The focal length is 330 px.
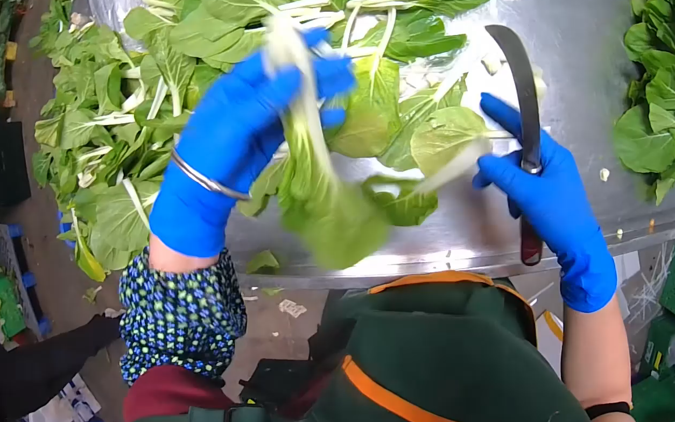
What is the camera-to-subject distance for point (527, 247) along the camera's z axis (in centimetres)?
28.6

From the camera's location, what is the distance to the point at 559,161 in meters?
0.21

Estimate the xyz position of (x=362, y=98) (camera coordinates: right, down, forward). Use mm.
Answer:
(32, -140, 398)

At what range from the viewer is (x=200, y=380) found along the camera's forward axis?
239 millimetres

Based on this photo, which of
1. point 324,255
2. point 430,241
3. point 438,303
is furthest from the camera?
point 430,241

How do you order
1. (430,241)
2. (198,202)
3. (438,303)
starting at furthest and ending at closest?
(430,241) > (438,303) > (198,202)

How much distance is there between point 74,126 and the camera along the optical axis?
42.5cm

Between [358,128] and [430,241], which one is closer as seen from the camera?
[358,128]

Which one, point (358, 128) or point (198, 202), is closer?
point (198, 202)

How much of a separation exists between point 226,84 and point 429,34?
317 mm

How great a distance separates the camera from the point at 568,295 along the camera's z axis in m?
0.23

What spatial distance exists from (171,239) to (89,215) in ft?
1.71

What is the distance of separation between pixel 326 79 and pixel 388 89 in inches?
8.09

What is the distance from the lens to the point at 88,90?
437mm

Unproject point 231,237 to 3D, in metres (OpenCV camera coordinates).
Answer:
(-0.166, 0.044, 0.504)

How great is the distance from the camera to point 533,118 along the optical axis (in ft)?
0.64

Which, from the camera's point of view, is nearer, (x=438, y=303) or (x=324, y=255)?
(x=324, y=255)

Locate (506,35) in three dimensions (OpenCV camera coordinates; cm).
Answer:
(10.6, -10.6, 16.4)

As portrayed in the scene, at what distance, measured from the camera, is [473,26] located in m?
0.36

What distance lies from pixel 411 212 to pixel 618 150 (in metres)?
0.36

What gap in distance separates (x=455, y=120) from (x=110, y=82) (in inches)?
20.88

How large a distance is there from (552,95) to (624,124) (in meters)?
0.14

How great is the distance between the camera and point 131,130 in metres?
0.45
